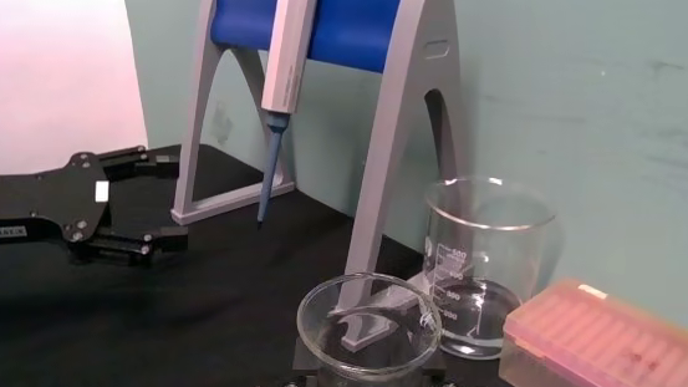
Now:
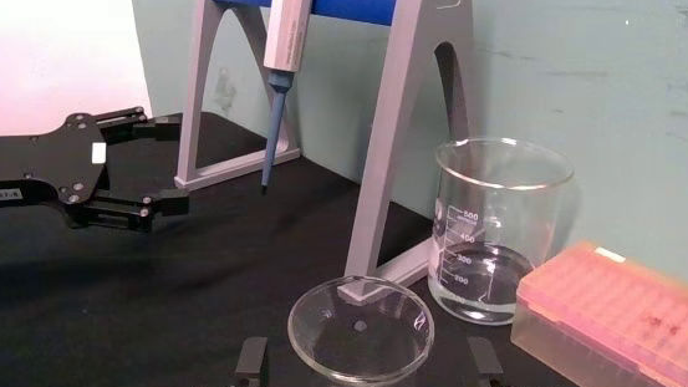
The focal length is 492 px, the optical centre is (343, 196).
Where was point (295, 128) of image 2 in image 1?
[290, 163]
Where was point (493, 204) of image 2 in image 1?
[481, 239]
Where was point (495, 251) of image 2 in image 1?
[483, 286]
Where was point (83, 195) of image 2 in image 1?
[87, 233]
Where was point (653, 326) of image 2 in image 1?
[634, 362]
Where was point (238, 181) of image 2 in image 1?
[233, 213]
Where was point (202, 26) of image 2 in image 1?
[201, 66]
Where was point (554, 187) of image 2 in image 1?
[538, 227]
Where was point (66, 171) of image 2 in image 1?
[70, 209]
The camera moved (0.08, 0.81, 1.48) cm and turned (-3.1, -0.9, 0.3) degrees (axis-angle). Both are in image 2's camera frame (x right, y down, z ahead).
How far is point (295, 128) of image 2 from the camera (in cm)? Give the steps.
In image 1: (290, 163)
Lens distortion: small
Without the rotation = (290, 163) rotated by (3.1, 0.9, -0.3) degrees = (297, 136)
Shift in y = 136 − 128 = 8 px, too small to triangulate
Estimated depth ≈ 64.5 cm
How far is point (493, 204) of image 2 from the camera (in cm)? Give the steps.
In image 1: (481, 239)
Lens distortion: small
Without the rotation = (481, 239) rotated by (3.1, 0.9, -0.3) degrees = (489, 212)
Shift in y = 212 − 204 = 8 px, too small to triangulate
Estimated depth ≈ 31.8 cm
